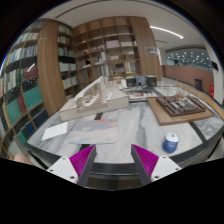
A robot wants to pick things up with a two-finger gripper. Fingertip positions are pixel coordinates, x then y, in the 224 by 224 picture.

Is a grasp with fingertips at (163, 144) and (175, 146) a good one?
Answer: No

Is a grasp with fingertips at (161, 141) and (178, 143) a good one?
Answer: Yes

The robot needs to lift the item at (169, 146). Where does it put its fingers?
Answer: [[160, 142], [178, 145]]

